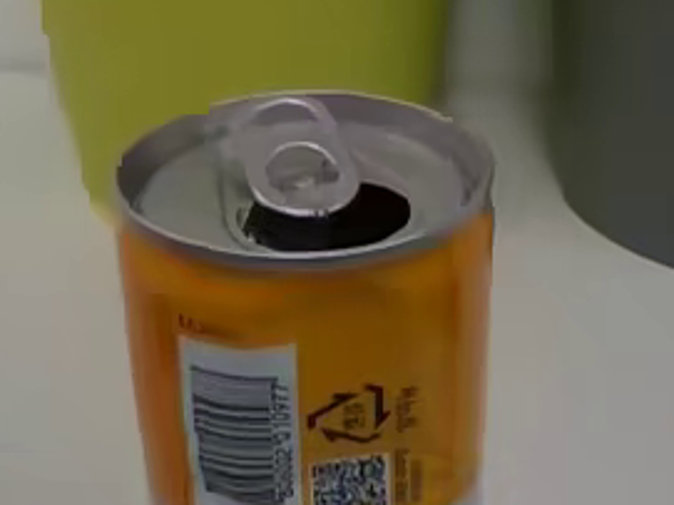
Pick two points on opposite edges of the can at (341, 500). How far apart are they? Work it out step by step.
Physical size ≈ 4.6 cm
Edges: (152, 500), (476, 500)
Apparent size = 476 - 152 = 324 px
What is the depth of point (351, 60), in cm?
35.9
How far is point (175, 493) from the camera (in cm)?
13.1
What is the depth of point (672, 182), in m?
0.34
